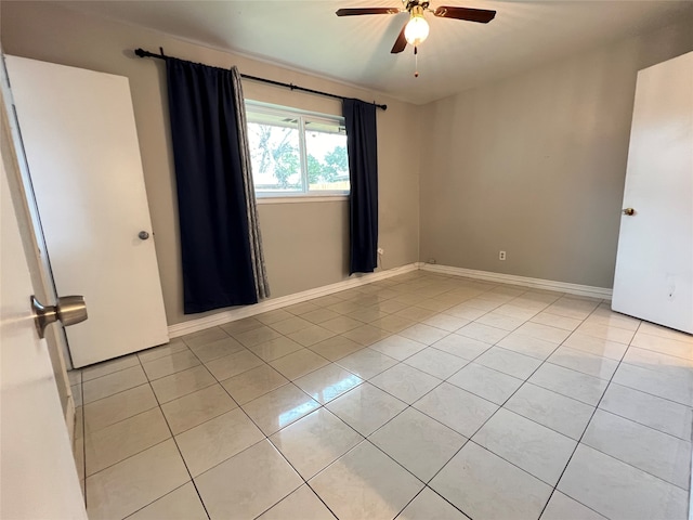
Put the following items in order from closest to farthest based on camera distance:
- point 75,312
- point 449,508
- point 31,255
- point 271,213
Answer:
1. point 75,312
2. point 449,508
3. point 31,255
4. point 271,213

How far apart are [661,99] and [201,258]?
397cm

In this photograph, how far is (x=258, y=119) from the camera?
121 inches

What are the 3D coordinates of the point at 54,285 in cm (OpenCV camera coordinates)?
(-196, 17, 206)

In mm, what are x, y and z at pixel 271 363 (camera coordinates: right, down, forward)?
(-543, 746, 2209)

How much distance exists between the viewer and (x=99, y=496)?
124cm

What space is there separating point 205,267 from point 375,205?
2.18 m

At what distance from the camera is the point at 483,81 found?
3697 millimetres

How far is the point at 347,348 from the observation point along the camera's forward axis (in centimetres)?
240

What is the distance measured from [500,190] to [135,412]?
4.17 meters

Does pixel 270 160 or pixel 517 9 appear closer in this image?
pixel 517 9

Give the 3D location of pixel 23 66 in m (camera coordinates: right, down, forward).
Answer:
(-1.96, -1.17, 1.85)

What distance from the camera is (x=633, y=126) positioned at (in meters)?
2.60

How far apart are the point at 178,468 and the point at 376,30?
3.17m

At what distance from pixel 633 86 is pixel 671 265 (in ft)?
5.60

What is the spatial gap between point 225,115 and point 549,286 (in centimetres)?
390

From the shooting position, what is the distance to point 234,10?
2.18 meters

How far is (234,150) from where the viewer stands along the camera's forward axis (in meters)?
2.71

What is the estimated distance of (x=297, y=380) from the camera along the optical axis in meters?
1.99

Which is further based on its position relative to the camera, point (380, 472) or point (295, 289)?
point (295, 289)

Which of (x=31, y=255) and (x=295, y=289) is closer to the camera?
(x=31, y=255)

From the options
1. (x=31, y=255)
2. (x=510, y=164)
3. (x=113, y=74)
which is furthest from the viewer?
(x=510, y=164)

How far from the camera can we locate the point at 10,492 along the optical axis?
0.36 meters
